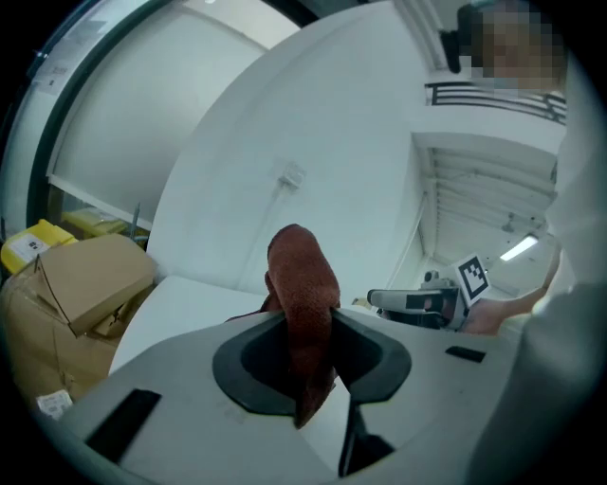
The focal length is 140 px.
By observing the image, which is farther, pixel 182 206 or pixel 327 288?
pixel 182 206

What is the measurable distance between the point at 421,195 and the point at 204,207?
8.087ft

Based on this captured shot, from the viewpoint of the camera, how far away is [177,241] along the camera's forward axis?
36.6 centimetres

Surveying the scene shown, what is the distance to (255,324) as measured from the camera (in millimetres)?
77

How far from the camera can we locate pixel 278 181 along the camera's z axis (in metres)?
0.52

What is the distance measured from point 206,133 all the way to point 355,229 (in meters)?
0.88

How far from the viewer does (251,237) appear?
0.52 metres

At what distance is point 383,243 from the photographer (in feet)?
4.10

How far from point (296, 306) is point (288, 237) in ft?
0.17

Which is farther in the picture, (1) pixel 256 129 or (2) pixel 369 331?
(1) pixel 256 129

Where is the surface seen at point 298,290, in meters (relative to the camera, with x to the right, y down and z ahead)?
(-0.005, 0.034, 0.094)

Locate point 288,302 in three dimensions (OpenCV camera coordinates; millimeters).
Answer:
(-11, 42, 92)

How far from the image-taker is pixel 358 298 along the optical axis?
1290 millimetres

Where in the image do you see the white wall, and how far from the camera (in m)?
[313,114], 0.487 m

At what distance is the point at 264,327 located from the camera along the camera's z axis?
0.246ft

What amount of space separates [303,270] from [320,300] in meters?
0.02

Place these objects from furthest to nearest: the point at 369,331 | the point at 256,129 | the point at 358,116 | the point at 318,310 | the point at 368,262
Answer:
the point at 368,262 → the point at 358,116 → the point at 256,129 → the point at 318,310 → the point at 369,331

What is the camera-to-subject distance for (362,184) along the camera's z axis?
80.0 centimetres
